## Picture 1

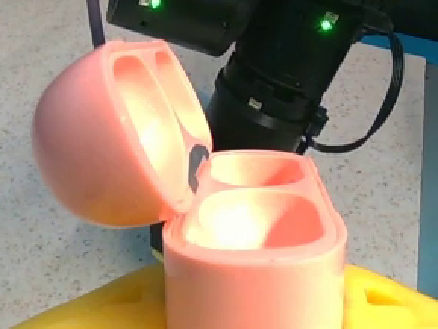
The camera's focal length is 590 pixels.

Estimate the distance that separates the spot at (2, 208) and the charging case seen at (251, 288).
40.9 centimeters.

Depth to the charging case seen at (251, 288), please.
6.0 centimeters.

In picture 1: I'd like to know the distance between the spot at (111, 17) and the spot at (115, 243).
19.3 centimeters.

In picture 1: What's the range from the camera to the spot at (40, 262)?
40.4 centimeters.

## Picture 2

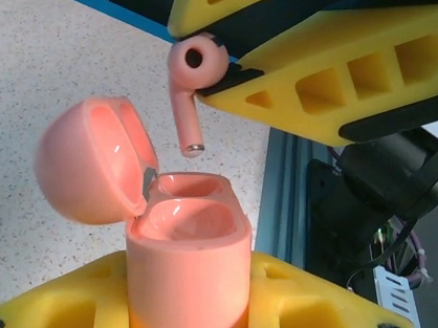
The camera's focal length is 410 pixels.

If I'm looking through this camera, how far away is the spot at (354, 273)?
41.3 centimeters.

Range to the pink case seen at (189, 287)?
6.1 centimeters.

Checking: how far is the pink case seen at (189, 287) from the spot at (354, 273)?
38.7 centimeters.

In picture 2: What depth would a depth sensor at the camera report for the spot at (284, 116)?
10.1 centimeters.

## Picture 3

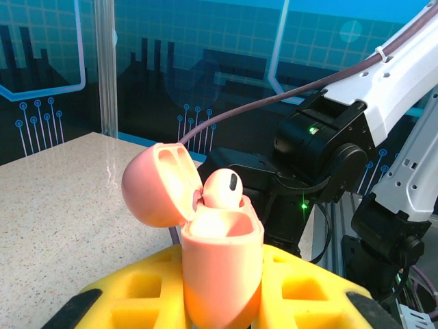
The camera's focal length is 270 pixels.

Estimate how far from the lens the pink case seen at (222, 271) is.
5.9 centimeters.

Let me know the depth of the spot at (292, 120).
26.1 centimeters.

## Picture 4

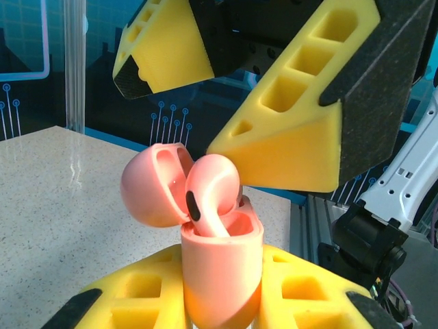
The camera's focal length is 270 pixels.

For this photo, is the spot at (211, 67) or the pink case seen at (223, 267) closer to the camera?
The pink case seen at (223, 267).

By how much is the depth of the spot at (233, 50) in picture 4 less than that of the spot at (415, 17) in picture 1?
52.2 centimeters.

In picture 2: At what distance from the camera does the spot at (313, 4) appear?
62.4 centimeters.

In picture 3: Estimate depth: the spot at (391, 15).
55.0 centimeters.

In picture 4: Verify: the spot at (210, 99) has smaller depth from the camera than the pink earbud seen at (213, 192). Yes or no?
No.

